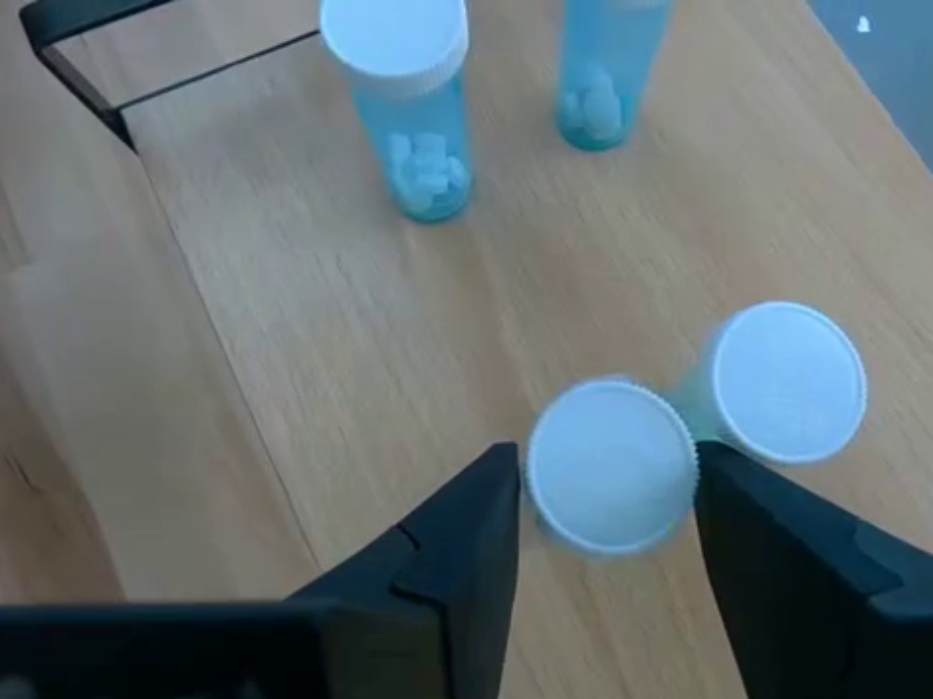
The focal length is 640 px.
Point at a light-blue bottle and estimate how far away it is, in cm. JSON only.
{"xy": [615, 40], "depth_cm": 15.0}
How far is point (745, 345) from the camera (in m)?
0.10
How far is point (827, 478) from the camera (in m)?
0.16
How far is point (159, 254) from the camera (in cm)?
31.0
